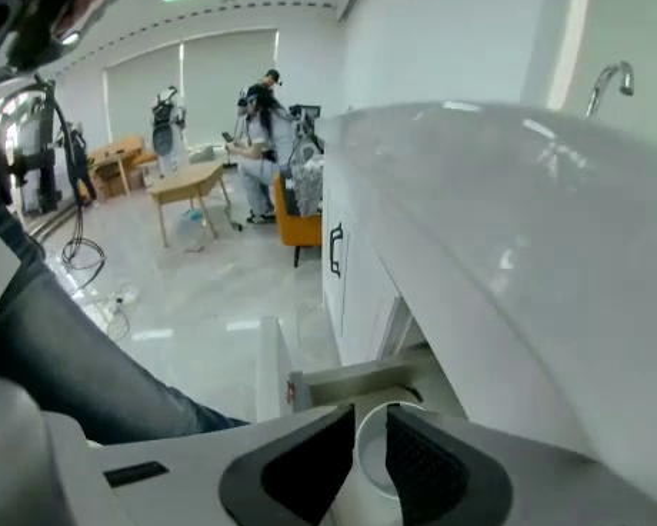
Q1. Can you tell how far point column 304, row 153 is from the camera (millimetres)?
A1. 1465 millimetres.

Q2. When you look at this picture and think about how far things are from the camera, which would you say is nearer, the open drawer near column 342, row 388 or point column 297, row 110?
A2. The open drawer near column 342, row 388.

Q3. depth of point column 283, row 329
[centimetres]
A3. 97.0 centimetres.

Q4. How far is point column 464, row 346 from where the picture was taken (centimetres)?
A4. 10.1 centimetres.

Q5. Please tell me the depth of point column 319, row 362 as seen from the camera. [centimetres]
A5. 83.1 centimetres.

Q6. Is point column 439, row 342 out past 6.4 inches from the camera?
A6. No.

